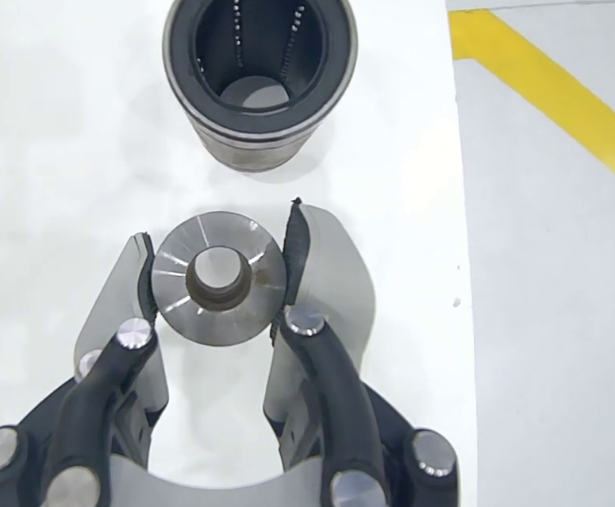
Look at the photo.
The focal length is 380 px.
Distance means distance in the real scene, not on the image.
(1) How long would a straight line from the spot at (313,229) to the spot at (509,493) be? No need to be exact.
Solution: 1030 mm
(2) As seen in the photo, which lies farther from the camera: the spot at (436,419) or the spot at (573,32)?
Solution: the spot at (573,32)
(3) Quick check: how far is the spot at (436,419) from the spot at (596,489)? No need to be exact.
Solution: 1030 mm
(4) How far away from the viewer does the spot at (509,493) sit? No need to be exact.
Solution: 885 mm
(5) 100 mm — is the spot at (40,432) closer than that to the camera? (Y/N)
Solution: Y
